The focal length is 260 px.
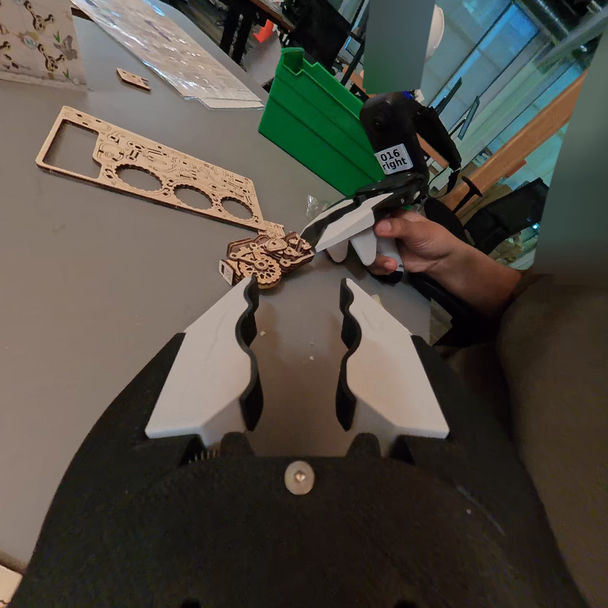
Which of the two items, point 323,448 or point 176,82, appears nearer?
point 323,448

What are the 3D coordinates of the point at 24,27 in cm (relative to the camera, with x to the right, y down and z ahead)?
(-20.8, -20.6, 19.0)

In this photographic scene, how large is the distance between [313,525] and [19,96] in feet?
1.068

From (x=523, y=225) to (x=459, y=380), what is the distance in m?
2.323

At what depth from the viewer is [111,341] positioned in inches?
5.35

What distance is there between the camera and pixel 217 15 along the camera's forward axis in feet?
12.082

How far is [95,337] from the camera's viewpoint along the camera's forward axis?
13.3 centimetres

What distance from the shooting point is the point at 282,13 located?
101.07 inches

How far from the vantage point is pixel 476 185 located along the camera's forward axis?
2275mm

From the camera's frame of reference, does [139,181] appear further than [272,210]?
No

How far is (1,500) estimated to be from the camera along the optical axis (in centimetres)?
9.0

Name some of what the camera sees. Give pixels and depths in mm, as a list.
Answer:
- wooden model [268, 256]: 210 mm
- green bin [315, 131]: 391 mm
- grey table [98, 279]: 150 mm

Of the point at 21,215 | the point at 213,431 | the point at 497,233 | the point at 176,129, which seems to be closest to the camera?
the point at 213,431

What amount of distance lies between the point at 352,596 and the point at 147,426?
0.054 metres

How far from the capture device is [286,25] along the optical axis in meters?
2.306

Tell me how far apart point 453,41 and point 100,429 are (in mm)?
7321

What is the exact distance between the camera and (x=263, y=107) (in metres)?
0.486

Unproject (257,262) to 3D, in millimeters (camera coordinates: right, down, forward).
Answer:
(-36, -32, 200)
